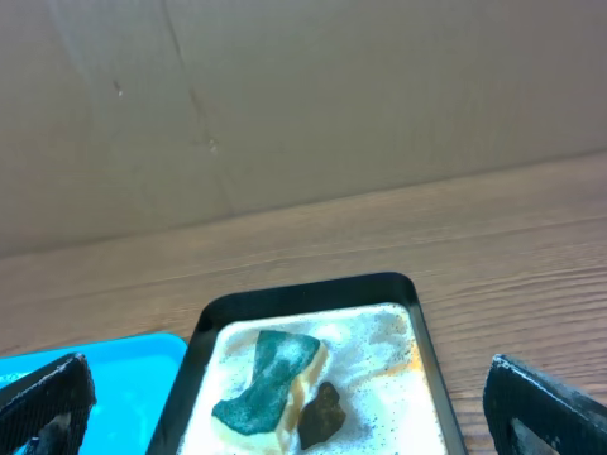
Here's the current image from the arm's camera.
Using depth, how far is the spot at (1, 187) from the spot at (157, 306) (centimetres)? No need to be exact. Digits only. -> 41
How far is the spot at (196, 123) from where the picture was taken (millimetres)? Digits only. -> 578
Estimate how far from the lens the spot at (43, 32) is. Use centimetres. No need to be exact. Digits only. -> 52
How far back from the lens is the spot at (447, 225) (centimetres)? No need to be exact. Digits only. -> 49
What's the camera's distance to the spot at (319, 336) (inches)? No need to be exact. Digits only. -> 14
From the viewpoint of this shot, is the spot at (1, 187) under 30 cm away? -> No
